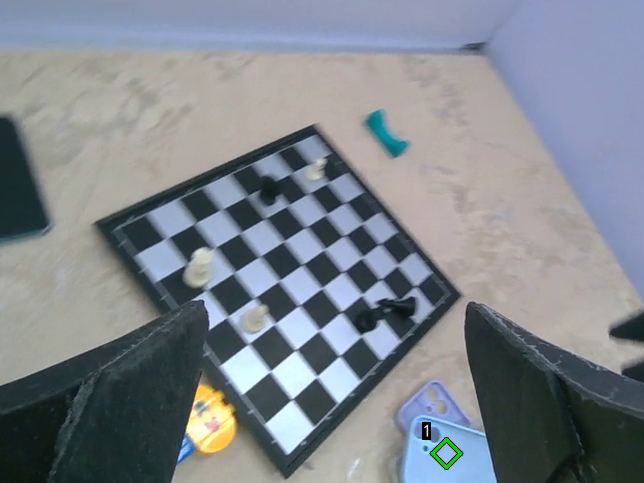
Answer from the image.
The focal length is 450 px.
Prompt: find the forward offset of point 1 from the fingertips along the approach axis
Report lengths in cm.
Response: roughly 6.8 cm

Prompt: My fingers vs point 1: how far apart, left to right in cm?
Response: right 10.4 cm

